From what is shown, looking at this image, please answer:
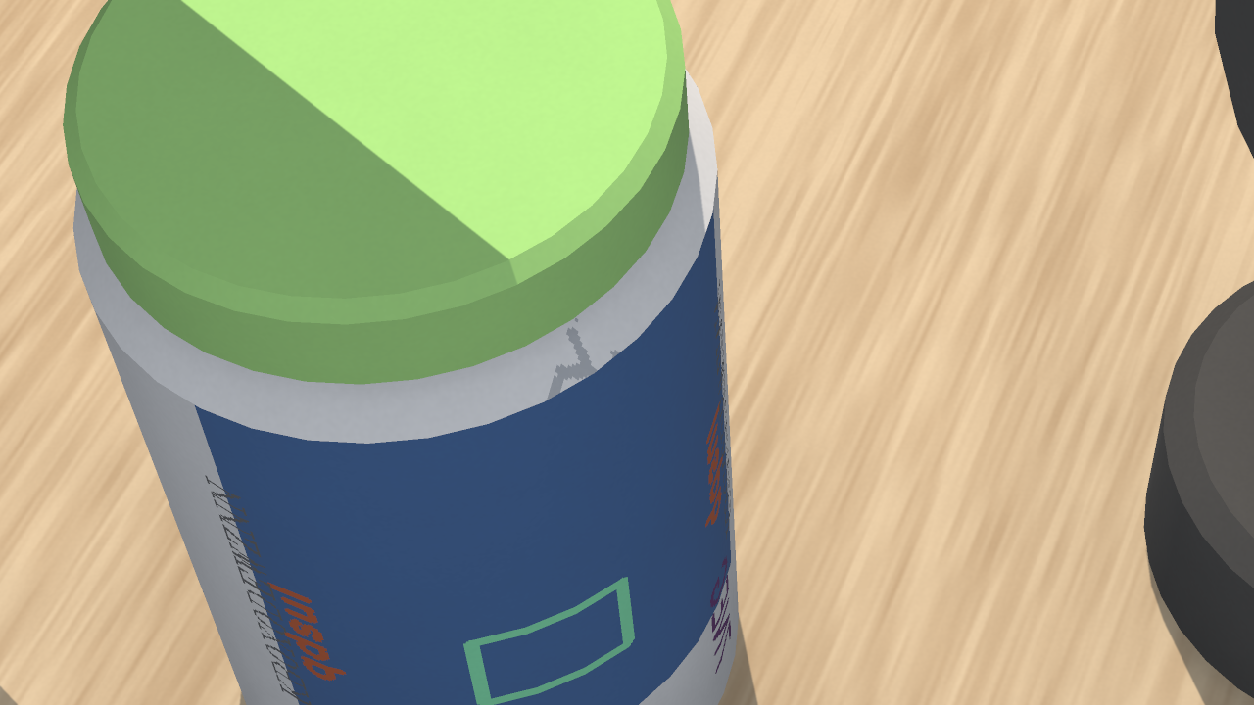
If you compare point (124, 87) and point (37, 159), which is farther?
point (37, 159)

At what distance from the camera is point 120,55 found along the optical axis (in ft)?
0.940

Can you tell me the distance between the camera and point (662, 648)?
33.8 cm

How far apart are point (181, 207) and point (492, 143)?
35 mm

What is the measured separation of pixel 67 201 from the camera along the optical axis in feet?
1.477

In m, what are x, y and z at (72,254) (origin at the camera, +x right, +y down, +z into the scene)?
(-0.101, -0.018, 0.443)

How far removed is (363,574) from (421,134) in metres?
0.057

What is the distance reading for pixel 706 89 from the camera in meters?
0.457

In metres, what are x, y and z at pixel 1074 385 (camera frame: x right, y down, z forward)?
(0.076, 0.006, 0.412)

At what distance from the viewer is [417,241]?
10.49 inches

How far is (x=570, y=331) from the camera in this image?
27.8cm

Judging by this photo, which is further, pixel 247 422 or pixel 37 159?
pixel 37 159

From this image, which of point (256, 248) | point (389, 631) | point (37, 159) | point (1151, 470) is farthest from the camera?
point (37, 159)

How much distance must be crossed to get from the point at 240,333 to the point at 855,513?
0.512ft

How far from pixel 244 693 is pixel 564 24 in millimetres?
127

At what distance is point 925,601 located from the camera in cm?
38.8

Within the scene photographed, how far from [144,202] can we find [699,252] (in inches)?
2.56

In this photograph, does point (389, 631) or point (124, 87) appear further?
point (389, 631)

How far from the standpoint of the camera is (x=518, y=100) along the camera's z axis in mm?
278

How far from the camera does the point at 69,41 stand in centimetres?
47.5

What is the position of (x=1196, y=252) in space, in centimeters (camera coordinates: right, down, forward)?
(10.0, -1.8, 42.7)

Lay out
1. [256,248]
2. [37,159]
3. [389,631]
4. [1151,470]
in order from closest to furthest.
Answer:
[256,248]
[389,631]
[1151,470]
[37,159]

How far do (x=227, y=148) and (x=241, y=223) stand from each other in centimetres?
1.2
